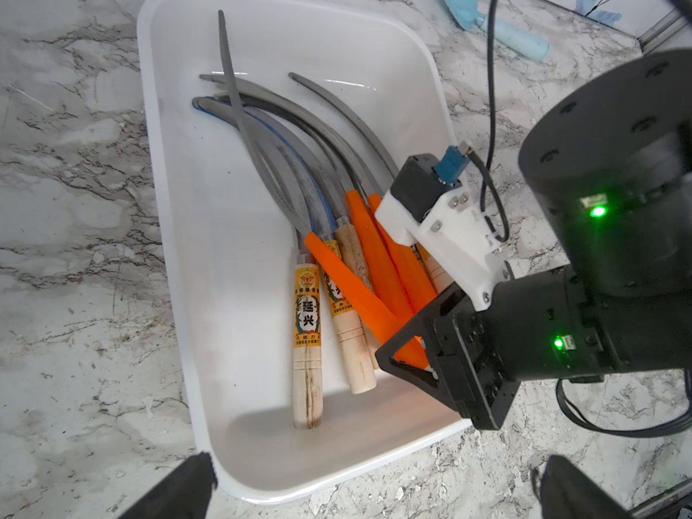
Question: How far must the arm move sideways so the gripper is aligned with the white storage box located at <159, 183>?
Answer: Left: 13.4 centimetres.

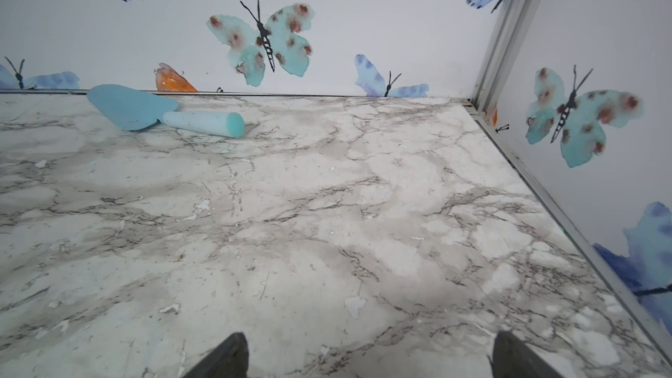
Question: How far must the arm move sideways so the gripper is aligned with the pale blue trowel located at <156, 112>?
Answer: Left: 25.9 centimetres.

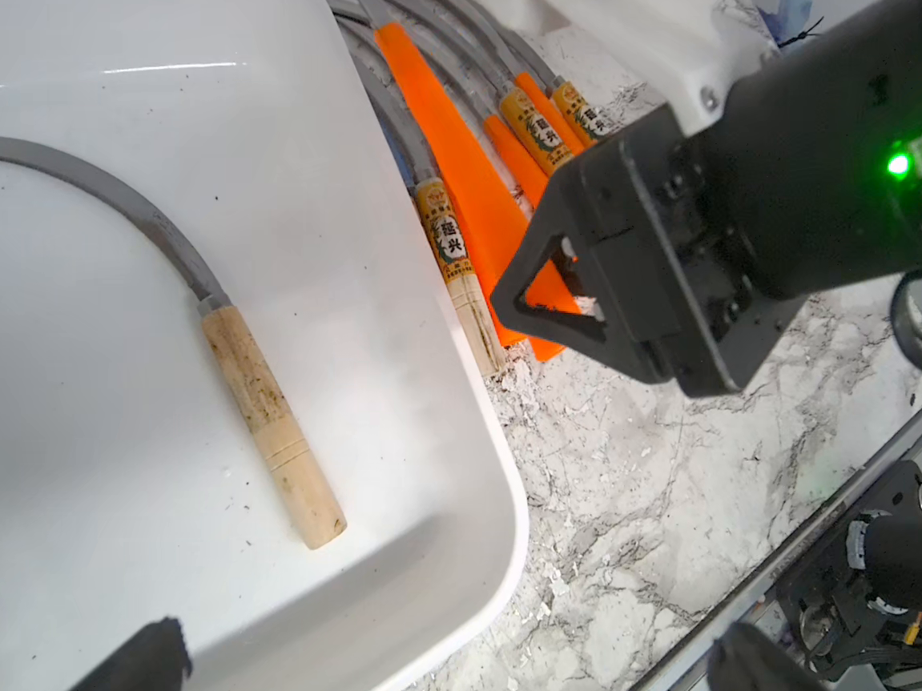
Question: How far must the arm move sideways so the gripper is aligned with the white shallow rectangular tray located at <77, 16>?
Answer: Left: 18.9 centimetres.

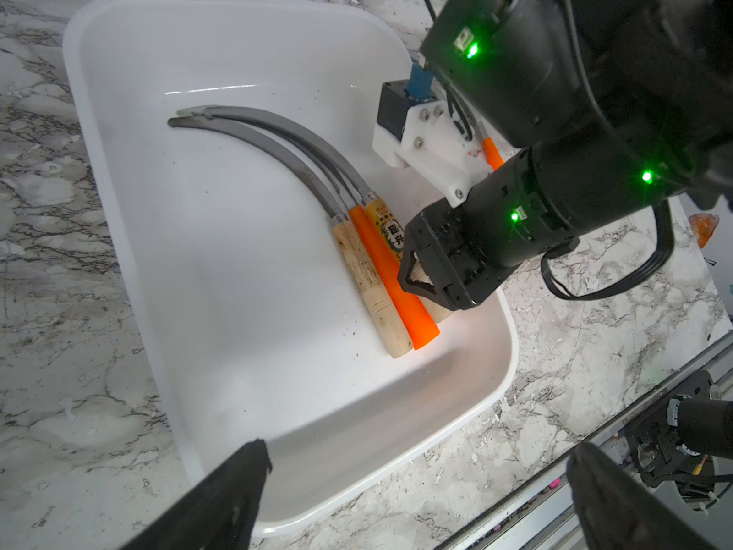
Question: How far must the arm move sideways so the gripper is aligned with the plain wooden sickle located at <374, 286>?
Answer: Left: 3.4 centimetres.

